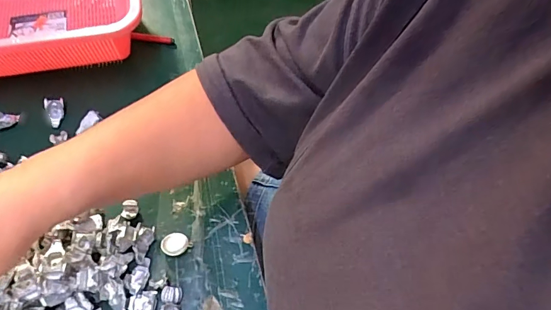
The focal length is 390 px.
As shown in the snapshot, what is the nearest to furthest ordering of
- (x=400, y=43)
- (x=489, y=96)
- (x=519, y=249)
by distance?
(x=519, y=249) → (x=489, y=96) → (x=400, y=43)

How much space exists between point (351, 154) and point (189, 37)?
1.110 ft

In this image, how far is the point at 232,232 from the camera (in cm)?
36.8

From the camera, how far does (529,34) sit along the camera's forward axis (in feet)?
0.577

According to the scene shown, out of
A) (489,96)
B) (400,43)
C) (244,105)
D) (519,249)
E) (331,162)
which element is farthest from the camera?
(244,105)

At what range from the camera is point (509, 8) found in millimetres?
179

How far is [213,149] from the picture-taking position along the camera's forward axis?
0.313 m

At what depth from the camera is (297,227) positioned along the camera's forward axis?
23.5 centimetres

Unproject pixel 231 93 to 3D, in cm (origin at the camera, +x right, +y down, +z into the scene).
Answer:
(-3.4, -4.7, 29.7)

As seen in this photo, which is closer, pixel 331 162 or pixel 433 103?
pixel 433 103

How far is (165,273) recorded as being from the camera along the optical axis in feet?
1.113

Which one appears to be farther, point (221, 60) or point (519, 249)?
point (221, 60)

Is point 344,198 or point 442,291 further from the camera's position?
point 344,198

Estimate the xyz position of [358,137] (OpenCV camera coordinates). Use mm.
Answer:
(46, -10, 222)

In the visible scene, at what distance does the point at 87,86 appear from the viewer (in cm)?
43.4

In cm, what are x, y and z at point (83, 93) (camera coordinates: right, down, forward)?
(-21.5, -6.9, 42.7)

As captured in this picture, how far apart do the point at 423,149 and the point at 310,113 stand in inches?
3.84

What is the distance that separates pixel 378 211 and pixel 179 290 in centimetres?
20.2

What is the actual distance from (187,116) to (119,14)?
0.923 feet

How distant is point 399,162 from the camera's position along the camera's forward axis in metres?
0.199

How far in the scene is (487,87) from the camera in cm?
18.2

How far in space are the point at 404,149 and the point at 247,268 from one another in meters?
0.204

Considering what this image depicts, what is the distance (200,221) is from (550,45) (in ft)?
0.961
